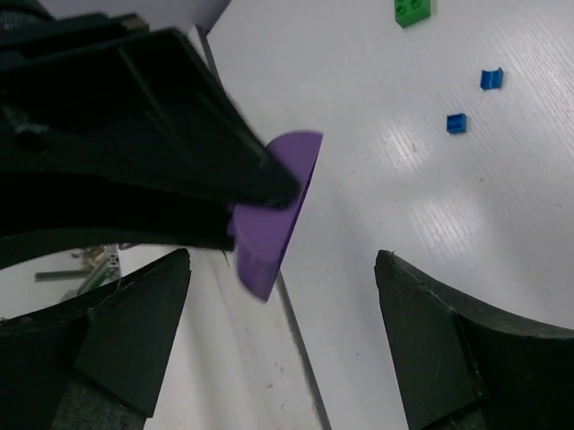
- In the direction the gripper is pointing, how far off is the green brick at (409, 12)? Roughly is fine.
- 12 inches
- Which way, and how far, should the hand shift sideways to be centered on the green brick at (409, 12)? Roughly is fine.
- 5 inches to the right
